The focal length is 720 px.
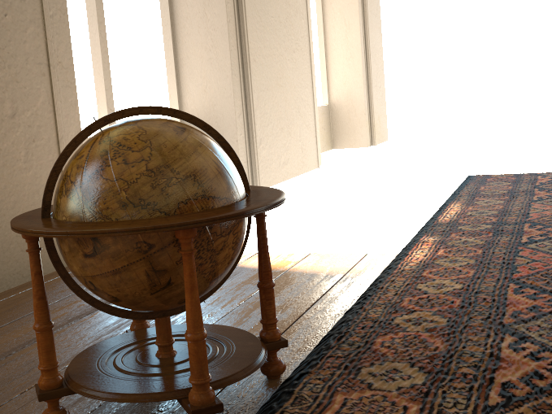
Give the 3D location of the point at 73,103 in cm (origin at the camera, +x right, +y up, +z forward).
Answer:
(-203, 103, 711)

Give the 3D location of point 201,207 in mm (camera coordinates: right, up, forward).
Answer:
(-317, 0, 3037)

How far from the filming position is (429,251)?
618cm

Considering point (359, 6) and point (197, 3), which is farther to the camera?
point (359, 6)

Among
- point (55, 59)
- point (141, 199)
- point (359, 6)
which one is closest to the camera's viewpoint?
point (141, 199)

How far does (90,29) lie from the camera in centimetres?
910

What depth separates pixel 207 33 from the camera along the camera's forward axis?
1071cm

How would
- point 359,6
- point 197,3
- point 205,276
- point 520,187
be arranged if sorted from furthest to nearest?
point 359,6 > point 197,3 > point 520,187 > point 205,276

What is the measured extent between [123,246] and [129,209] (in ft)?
0.52

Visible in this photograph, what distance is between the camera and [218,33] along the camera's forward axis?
419 inches

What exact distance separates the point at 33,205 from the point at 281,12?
7.26 meters

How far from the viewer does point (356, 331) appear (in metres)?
4.29

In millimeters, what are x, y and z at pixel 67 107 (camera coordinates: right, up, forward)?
(-2064, 980, 7016)

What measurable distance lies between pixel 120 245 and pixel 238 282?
9.35 ft

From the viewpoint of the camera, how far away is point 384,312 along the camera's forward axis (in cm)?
459

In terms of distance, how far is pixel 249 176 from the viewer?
36.7 ft

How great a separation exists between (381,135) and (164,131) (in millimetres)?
16513

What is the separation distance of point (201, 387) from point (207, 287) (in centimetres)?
48

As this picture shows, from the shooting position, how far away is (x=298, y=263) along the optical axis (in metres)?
6.22

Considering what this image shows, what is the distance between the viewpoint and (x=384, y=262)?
6.04 metres

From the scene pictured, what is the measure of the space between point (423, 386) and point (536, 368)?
22.9 inches

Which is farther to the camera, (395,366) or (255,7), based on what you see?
(255,7)

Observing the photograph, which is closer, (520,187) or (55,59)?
(55,59)
